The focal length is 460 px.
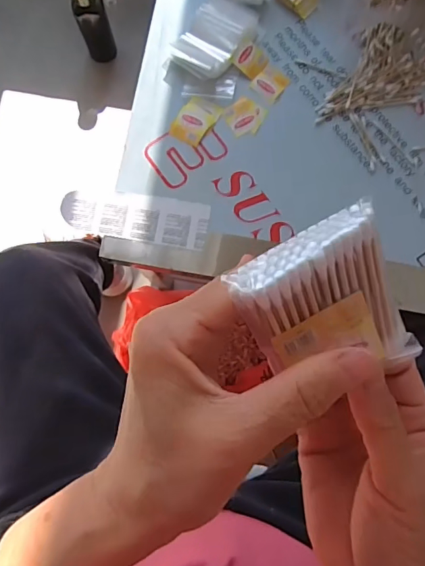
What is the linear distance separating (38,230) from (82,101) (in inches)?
13.92

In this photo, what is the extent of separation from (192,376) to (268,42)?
0.556m

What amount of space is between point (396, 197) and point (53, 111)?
0.859 meters

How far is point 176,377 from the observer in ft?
0.569

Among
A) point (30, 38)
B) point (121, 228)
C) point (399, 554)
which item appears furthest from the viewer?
point (30, 38)

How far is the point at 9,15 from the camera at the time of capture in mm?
1067

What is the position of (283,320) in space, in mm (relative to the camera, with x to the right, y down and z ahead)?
(26, 14, 171)

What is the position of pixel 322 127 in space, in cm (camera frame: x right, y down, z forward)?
(14.2, -20.1, 57.9)

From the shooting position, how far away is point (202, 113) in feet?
1.891

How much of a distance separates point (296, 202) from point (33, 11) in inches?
35.57

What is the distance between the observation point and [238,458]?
0.540 feet

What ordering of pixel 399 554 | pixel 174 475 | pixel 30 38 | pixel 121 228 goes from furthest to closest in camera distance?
pixel 30 38
pixel 121 228
pixel 399 554
pixel 174 475

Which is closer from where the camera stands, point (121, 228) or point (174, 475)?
point (174, 475)

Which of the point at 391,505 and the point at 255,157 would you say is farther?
the point at 255,157

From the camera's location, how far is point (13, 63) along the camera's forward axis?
42.53 inches

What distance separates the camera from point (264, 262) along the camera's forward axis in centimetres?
16.5

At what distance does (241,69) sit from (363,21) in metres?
0.172

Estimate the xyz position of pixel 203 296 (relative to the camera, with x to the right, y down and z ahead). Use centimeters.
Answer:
(-0.4, 0.5, 17.8)

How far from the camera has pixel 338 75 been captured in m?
0.585

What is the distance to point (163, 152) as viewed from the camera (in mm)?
574

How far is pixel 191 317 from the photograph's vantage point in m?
0.177

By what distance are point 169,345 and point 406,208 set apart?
18.90 inches

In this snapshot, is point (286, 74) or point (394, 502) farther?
point (286, 74)
